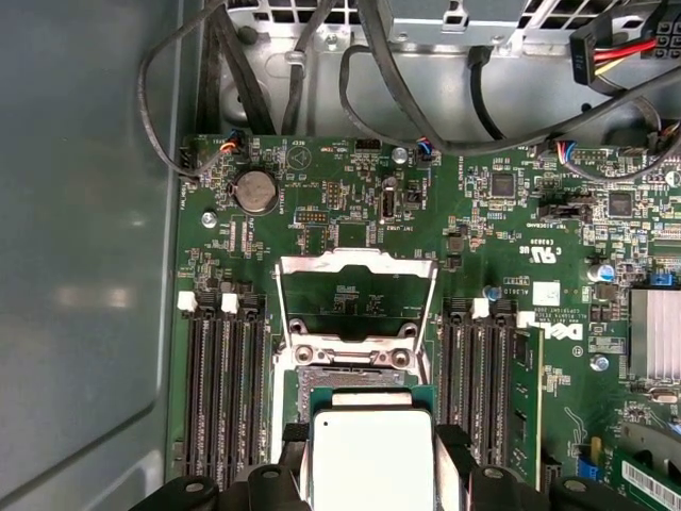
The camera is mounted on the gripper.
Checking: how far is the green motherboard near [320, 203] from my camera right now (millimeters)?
Somewhere near 211 mm.
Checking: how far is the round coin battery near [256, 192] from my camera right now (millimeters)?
Somewhere near 206 mm.
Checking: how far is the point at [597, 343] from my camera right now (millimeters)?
Somewhere near 204 mm.
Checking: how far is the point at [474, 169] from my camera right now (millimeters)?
Somewhere near 210 mm.
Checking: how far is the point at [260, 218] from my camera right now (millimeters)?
Somewhere near 212 mm.
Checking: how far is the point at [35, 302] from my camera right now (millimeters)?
Somewhere near 121 mm.
